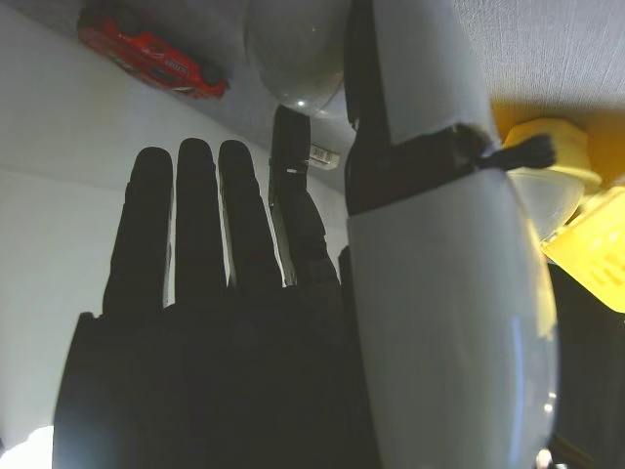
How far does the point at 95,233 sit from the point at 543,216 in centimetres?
30.4

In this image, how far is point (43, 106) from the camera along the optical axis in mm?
202

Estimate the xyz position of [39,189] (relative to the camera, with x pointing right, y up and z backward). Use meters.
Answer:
(-0.195, 0.044, -0.210)

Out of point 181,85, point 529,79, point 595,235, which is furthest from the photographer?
point 595,235

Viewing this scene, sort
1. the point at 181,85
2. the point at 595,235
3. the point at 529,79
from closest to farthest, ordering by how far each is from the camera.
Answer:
1. the point at 529,79
2. the point at 181,85
3. the point at 595,235

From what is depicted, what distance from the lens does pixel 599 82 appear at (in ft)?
0.356

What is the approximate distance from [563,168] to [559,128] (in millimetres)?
23

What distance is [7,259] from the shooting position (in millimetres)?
201

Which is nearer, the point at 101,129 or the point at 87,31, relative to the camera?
the point at 87,31

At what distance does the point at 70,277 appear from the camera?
0.777 ft

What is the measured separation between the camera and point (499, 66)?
11.8 centimetres

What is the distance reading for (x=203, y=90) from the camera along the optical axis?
186 millimetres

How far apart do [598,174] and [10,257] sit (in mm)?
341

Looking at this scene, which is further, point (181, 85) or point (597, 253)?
point (597, 253)

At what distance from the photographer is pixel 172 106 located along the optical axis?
282mm

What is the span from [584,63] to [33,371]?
368mm

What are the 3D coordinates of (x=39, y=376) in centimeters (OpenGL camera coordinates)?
(-21.2, -9.6, -22.7)

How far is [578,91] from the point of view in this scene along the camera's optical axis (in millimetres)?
117

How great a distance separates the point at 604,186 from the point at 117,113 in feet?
1.051

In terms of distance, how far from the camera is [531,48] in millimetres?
105

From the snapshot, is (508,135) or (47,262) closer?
(508,135)

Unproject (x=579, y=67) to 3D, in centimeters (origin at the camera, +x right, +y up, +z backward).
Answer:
(9.6, 6.7, -10.6)
